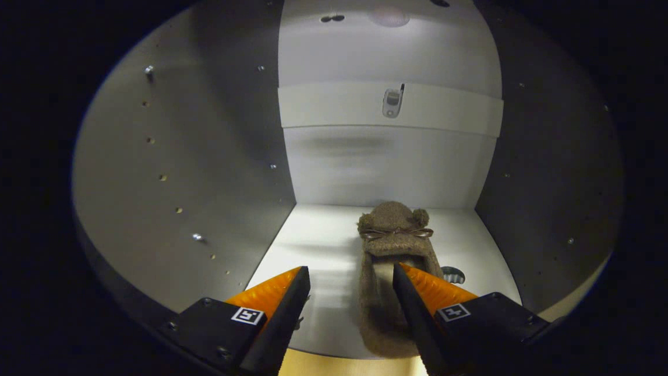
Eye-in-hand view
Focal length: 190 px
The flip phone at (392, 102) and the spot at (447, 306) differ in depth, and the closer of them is the spot at (447, 306).
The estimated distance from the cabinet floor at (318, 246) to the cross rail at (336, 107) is 23.6 cm.
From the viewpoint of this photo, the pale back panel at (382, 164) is 29.1 cm away.
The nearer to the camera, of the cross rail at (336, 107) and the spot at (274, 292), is the spot at (274, 292).
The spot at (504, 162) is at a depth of 20.3 cm.
